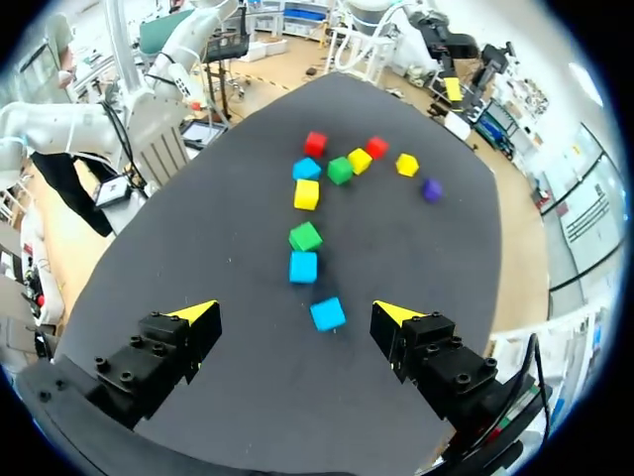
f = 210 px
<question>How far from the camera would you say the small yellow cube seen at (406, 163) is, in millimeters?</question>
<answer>362 mm.</answer>
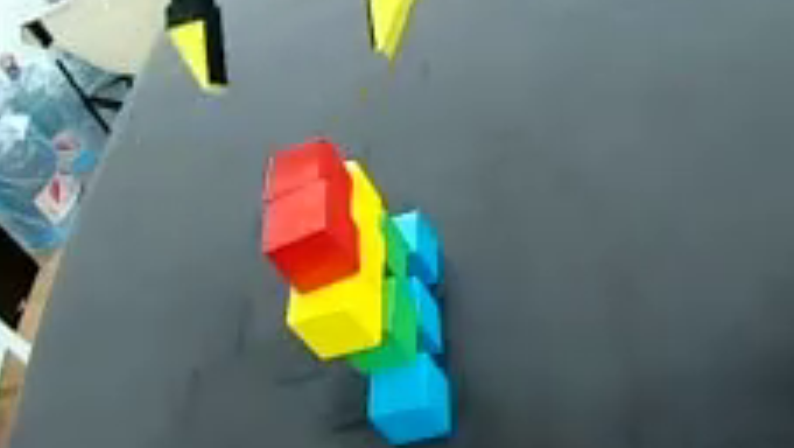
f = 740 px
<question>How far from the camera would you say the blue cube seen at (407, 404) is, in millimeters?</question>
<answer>329 mm.</answer>
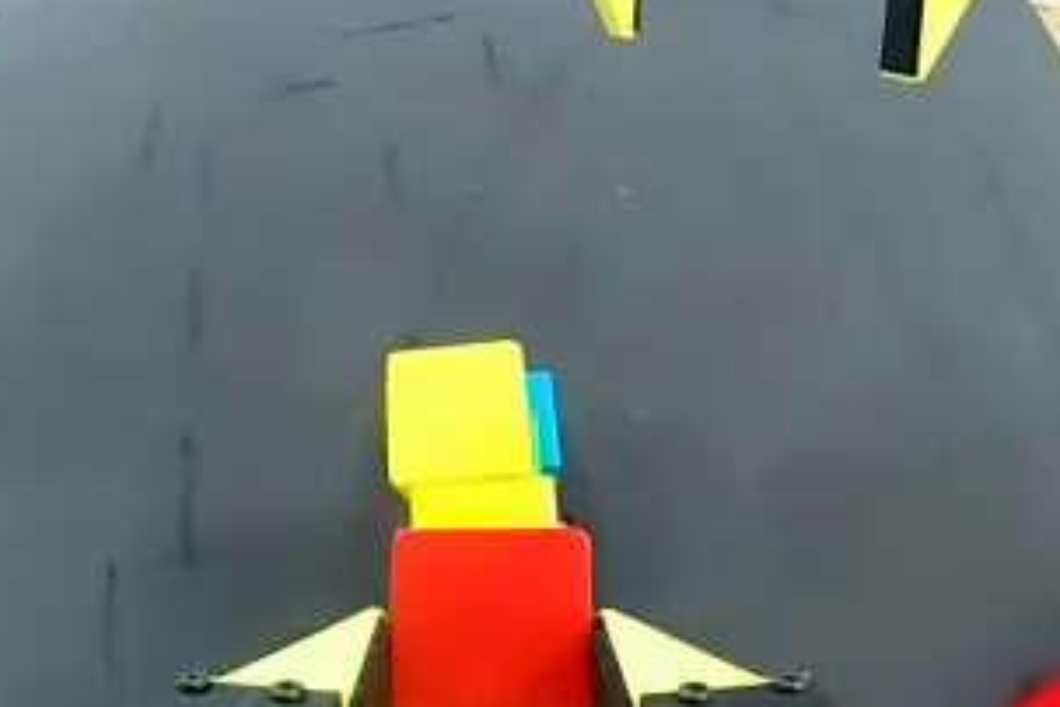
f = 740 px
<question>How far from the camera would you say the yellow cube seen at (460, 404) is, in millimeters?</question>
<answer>157 mm.</answer>
